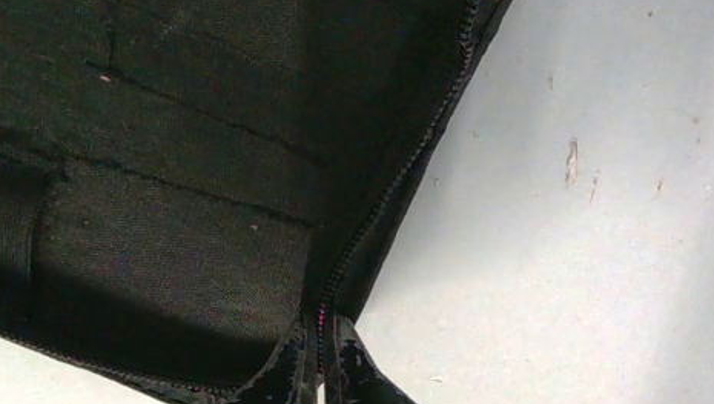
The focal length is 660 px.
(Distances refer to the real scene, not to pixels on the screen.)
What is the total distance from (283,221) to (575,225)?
6.3 centimetres

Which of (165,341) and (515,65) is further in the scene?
(165,341)

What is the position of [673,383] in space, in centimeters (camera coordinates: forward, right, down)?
(15.3, 7.3, 4.2)

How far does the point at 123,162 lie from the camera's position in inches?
5.68

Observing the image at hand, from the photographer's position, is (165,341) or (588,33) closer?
(588,33)

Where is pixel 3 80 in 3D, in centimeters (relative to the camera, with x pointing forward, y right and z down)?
(14.0, -7.6, -2.6)

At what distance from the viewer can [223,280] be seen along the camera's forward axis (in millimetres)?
151

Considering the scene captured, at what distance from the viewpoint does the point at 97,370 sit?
0.519 feet

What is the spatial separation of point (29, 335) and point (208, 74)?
78 millimetres

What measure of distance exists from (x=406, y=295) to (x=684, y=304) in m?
0.061

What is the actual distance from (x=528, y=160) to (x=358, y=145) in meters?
0.036

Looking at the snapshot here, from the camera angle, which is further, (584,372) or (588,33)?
(584,372)

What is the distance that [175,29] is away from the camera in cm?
13.5

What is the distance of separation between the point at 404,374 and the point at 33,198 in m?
0.096

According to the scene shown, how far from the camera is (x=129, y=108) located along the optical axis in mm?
140

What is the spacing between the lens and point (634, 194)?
141 millimetres

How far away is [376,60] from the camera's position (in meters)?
0.136

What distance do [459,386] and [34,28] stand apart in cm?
12.4

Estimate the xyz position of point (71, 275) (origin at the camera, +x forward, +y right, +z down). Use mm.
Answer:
(153, -68, 18)

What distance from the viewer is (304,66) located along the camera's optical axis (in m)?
0.136

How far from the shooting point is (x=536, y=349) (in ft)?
0.502
